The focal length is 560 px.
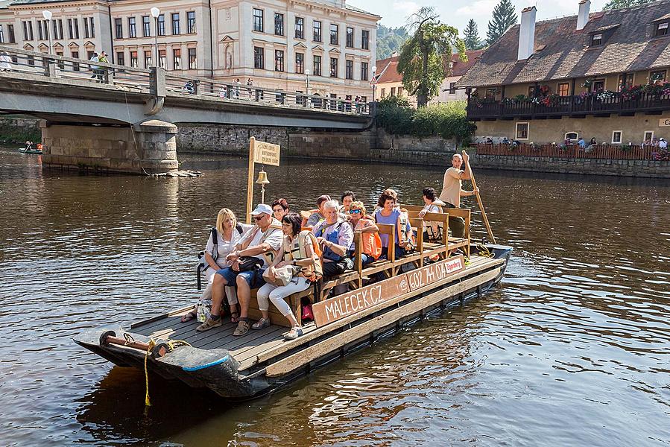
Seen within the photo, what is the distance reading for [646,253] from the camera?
50.8 ft

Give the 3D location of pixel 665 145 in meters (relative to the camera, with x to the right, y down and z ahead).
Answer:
(21.01, -4.96, 35.94)

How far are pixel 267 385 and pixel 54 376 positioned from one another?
123 inches

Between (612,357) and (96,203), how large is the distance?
19395mm

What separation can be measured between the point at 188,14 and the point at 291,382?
6054 cm

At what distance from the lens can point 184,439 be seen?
6453 mm

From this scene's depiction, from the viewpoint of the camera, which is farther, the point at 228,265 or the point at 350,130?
the point at 350,130

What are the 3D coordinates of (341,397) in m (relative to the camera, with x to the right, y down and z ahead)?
(0.09, 2.31, 7.50)

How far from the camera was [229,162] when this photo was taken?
4712 centimetres

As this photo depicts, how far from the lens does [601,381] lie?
8.16 metres

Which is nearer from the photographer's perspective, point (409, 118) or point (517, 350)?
point (517, 350)

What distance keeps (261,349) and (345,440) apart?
1553mm

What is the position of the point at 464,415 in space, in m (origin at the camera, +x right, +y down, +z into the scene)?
(1.65, 2.44, 7.18)

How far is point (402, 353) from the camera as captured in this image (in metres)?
8.92

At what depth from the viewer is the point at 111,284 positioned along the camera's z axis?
12.0m

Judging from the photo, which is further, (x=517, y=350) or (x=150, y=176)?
(x=150, y=176)

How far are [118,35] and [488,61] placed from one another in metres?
42.5

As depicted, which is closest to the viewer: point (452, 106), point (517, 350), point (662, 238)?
point (517, 350)

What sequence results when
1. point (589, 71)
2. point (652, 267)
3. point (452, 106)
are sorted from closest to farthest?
1. point (652, 267)
2. point (589, 71)
3. point (452, 106)

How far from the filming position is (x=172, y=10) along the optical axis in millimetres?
61531

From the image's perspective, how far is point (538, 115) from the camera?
4338cm

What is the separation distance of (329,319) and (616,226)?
14.9m

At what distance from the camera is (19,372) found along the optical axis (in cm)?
793
